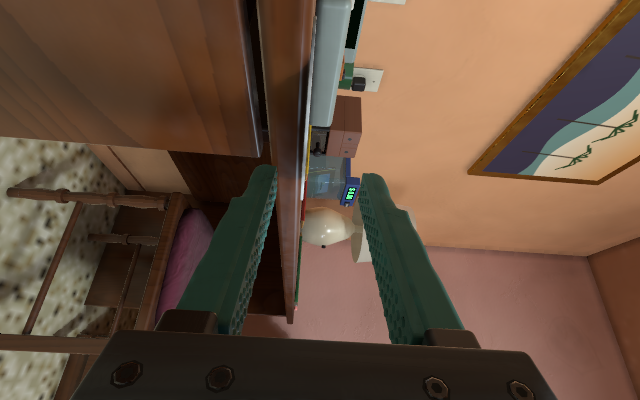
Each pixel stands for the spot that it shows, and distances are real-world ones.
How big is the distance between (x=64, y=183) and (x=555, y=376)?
229.0cm

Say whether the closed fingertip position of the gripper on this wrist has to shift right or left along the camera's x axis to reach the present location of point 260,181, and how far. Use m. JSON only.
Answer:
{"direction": "left", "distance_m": 0.026}

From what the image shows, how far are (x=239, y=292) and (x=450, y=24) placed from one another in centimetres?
77.3

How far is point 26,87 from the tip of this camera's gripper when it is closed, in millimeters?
188

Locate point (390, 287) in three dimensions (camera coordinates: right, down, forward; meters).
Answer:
(0.022, 0.027, 0.099)

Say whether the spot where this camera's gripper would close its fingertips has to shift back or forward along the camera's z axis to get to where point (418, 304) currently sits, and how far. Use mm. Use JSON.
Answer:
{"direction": "back", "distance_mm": 83}

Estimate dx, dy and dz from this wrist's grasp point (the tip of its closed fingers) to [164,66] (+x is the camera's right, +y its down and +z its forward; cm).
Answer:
(-8.5, -6.4, 0.6)

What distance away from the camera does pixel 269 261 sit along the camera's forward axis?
1.272 metres

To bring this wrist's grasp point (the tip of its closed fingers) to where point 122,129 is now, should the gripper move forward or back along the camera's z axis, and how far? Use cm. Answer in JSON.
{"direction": "forward", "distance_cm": 5.5}

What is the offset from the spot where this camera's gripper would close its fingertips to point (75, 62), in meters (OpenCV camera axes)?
(-0.133, -0.067, 0.006)

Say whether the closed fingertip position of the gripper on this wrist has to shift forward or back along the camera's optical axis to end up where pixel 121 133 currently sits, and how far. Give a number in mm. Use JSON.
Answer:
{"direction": "forward", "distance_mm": 59}

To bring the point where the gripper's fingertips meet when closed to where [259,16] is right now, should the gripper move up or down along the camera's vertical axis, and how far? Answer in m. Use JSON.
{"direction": "up", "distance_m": 0.075}

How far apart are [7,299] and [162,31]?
3.529ft

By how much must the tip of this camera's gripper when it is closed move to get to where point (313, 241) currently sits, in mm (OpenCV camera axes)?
(-24, 164, 1015)

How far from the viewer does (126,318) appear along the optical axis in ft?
4.740

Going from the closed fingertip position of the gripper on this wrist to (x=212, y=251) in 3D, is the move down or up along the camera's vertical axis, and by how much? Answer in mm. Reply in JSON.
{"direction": "down", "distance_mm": 25}

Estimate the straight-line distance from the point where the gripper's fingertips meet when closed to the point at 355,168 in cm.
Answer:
102.4

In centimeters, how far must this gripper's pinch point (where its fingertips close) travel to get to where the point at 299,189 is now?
11.4

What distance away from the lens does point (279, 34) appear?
0.148 meters

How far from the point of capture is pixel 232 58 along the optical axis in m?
0.167
